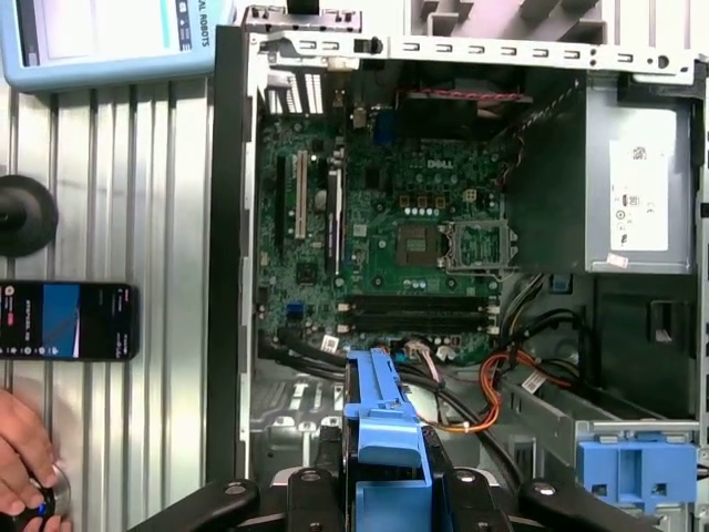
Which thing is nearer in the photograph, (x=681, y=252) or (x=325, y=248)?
(x=681, y=252)

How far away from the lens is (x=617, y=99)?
31.1cm

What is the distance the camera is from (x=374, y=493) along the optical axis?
0.383 feet

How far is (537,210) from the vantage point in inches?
15.05

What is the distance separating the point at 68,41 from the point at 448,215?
410mm

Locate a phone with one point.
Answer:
[70, 321]

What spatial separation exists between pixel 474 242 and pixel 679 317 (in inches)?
7.35

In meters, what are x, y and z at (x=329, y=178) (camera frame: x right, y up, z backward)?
(-0.021, 0.079, -0.375)

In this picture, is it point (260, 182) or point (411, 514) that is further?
point (260, 182)

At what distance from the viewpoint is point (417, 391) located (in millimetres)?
453

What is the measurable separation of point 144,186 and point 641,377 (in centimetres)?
51.1

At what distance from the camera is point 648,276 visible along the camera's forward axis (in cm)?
38.0

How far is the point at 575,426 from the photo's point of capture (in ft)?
1.000

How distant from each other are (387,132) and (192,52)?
201mm

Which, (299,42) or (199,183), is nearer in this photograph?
(299,42)

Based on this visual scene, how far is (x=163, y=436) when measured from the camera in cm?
44.7

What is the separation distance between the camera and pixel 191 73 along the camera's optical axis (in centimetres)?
42.1

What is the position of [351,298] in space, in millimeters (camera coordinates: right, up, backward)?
(-3, -27, -431)
